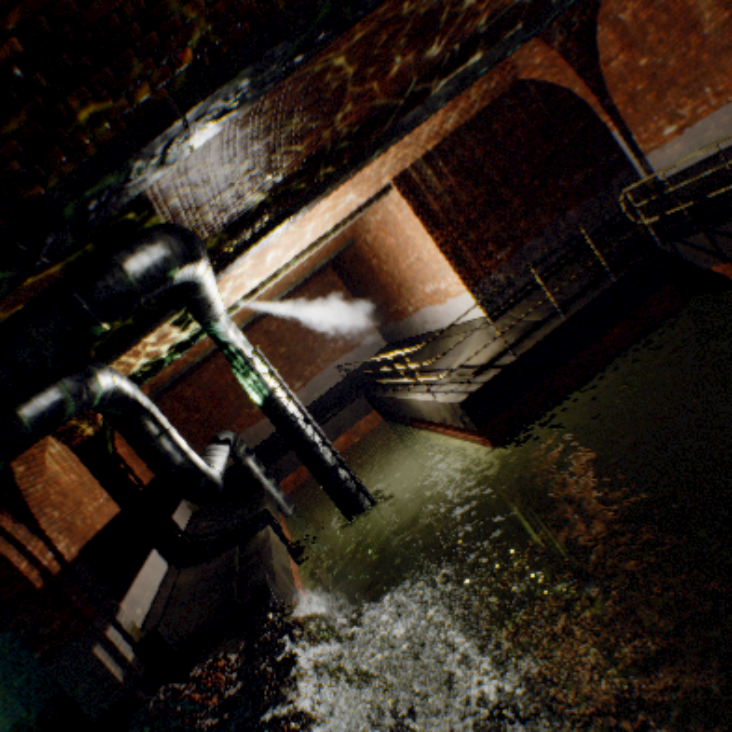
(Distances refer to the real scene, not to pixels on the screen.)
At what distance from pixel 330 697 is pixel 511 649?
6.41 metres

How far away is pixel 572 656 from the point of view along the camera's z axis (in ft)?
36.5

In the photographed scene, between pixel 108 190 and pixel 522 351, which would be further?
pixel 522 351

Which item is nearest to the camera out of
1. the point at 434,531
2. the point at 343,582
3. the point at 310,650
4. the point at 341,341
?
the point at 310,650

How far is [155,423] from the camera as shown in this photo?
7865 millimetres

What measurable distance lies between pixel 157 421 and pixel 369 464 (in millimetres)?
14541

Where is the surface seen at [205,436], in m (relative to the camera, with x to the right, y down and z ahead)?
(-6.37, 2.87, 22.84)

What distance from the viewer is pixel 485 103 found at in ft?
47.8

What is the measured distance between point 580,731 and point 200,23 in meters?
11.2

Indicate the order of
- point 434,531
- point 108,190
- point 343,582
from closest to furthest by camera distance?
point 108,190 → point 343,582 → point 434,531

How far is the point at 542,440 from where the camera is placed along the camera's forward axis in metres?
12.4

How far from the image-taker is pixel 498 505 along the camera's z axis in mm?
15154

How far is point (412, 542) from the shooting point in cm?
2042

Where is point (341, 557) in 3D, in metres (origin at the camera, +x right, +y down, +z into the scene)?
(-0.92, 7.15, 21.30)

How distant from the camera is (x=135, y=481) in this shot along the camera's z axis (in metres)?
14.8

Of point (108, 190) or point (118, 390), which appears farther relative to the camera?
point (118, 390)

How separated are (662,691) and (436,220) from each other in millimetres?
10310

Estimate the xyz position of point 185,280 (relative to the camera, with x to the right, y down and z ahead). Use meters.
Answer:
(-1.89, -0.86, 6.16)

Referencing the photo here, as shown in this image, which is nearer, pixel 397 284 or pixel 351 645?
pixel 351 645

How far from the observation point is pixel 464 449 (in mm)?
14328

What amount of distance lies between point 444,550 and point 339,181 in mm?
12842

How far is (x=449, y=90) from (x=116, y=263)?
604cm

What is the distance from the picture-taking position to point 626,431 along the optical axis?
1271 centimetres
